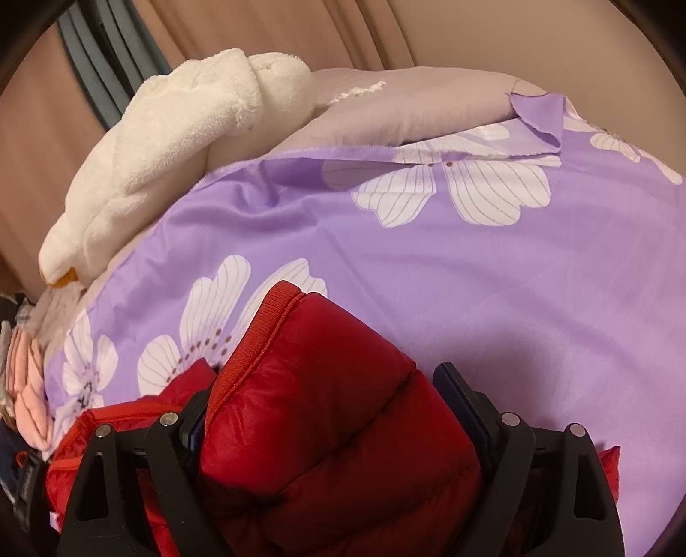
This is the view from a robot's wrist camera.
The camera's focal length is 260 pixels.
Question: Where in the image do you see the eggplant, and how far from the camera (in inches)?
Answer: I can't find the eggplant in this picture.

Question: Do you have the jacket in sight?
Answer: Yes.

